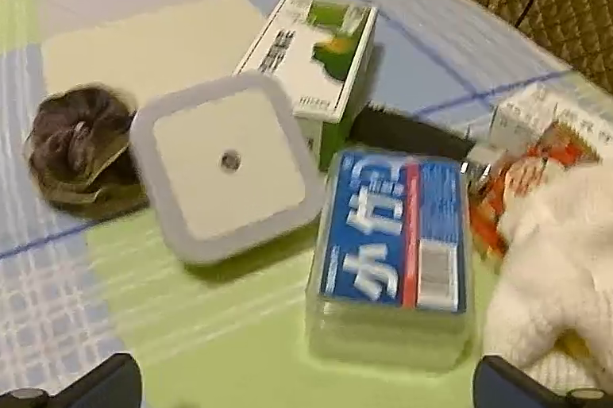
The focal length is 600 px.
**Estimate depth: the blue label seen at [392, 247]. Reply in plain English.**
Estimated at 20.0 centimetres.

**Estimate depth: the white cloth seen at [568, 275]. Reply in plain English.**
Estimated at 17.3 centimetres.

**Estimate depth: the cardboard box seen at [317, 43]. Reply in plain English.**
Estimated at 29.2 centimetres.

**Check whether the width of the blue label seen at [392, 247] is under 2 centimetres. Answer yes or no.**
No

